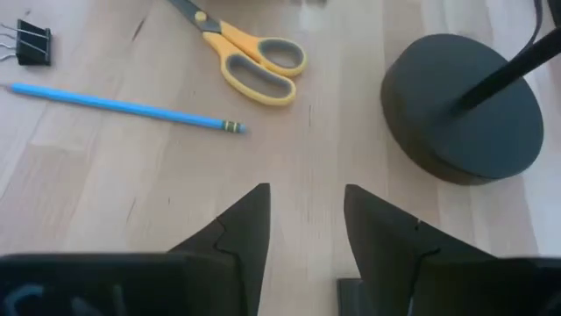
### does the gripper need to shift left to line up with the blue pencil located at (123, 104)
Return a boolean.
true

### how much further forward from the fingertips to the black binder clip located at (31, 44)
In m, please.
0.143

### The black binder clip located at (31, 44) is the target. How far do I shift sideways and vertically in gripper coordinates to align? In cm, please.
left 20.6 / up 6.1

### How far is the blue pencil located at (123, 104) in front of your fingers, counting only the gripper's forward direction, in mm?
124

